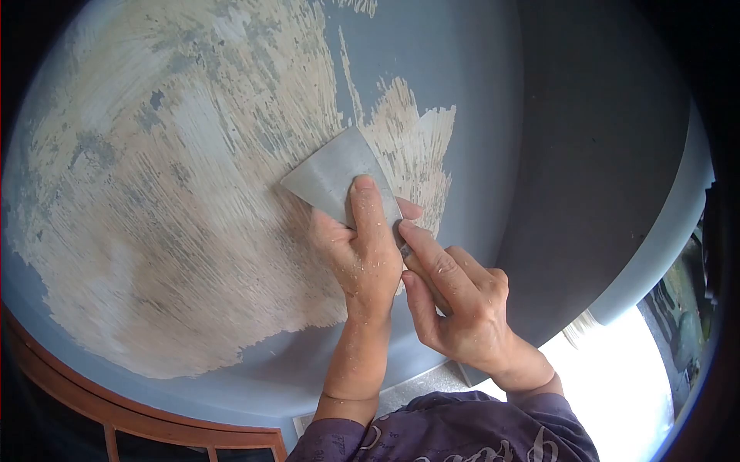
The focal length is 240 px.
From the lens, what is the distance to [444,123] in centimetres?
19.6

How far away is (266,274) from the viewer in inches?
9.86

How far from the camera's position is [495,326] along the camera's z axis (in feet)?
0.471

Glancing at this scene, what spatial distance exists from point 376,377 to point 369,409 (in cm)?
6.8

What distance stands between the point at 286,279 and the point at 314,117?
18.3 centimetres

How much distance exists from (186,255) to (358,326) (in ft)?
0.612

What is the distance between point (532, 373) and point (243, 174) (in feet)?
1.217

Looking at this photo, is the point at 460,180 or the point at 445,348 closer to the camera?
the point at 445,348

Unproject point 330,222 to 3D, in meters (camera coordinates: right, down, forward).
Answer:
(-0.020, -0.014, 0.162)

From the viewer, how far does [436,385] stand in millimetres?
1055

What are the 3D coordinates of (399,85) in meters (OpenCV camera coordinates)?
(0.032, -0.127, 0.160)

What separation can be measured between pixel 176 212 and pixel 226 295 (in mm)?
127

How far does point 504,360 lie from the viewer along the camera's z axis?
16.8cm

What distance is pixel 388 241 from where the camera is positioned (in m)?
0.153

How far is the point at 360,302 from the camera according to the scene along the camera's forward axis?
6.96 inches

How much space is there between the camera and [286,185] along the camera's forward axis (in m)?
0.164

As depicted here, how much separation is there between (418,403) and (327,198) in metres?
0.444

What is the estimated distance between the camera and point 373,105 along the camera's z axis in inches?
6.57

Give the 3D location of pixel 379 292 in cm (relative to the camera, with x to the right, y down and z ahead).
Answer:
(1.4, 3.6, 16.5)
